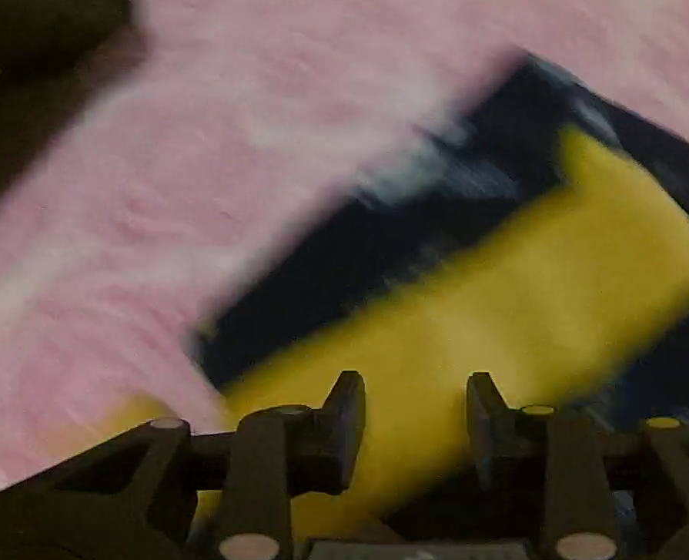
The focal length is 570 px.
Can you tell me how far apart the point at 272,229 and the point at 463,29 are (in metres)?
0.143

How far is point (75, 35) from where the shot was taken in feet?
0.875

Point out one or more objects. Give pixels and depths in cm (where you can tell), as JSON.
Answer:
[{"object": "yellow band", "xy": [507, 309]}, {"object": "pink rose blanket", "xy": [353, 24], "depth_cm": 28.3}]

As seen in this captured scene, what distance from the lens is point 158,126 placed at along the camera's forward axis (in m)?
0.279

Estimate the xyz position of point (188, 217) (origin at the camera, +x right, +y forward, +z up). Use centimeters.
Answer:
(-7.2, 25.4, 2.8)

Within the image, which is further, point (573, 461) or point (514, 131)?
point (514, 131)

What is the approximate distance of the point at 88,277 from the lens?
25.2 cm

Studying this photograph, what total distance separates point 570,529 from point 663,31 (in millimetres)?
286

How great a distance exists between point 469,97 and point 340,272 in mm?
105

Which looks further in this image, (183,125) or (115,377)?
(183,125)

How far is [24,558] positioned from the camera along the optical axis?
0.187ft

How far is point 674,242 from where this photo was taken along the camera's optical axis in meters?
0.196

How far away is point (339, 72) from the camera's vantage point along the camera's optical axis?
271 millimetres

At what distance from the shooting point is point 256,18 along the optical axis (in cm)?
29.9

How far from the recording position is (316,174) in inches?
9.84

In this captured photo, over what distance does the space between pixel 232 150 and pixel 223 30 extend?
0.091 meters

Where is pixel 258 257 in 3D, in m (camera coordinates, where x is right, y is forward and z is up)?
(-0.037, 0.239, 0.009)

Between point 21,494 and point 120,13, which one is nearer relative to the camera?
point 21,494
